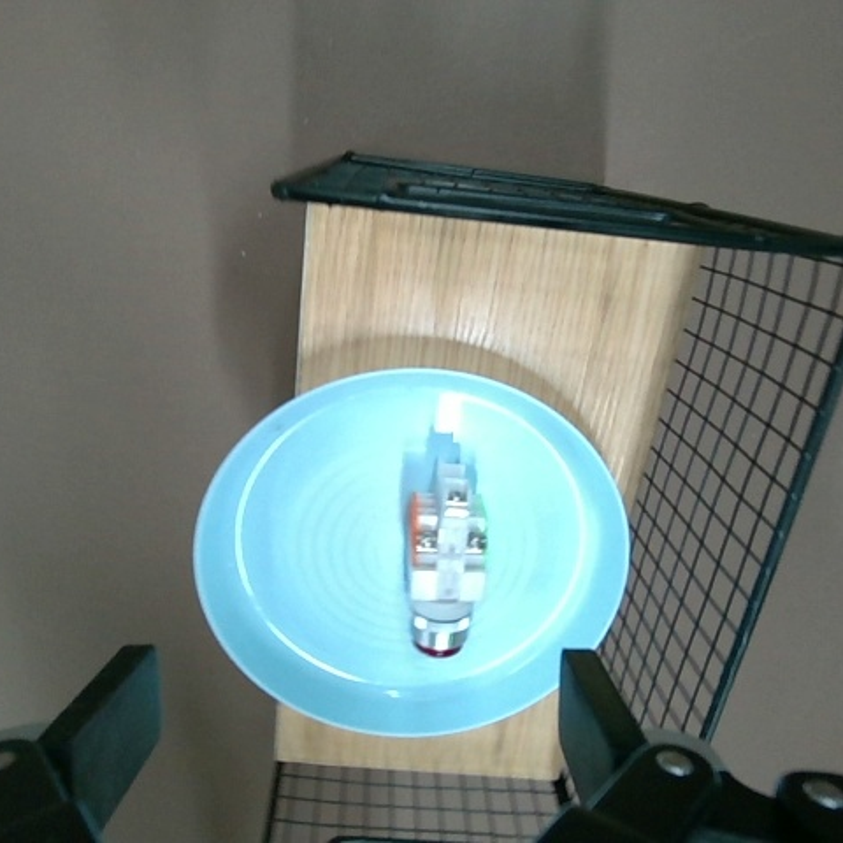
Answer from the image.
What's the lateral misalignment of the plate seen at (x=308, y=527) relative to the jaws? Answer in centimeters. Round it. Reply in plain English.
Roughly 3 centimeters left for the plate seen at (x=308, y=527).
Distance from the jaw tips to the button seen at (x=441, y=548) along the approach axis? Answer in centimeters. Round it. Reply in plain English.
About 10 centimeters along the axis.
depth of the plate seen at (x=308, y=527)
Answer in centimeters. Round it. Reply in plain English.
Approximately 30 centimeters.
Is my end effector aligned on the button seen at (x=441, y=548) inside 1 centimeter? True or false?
false
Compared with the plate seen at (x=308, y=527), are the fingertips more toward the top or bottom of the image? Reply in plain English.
The fingertips are closer to the bottom edge than the plate seen at (x=308, y=527).
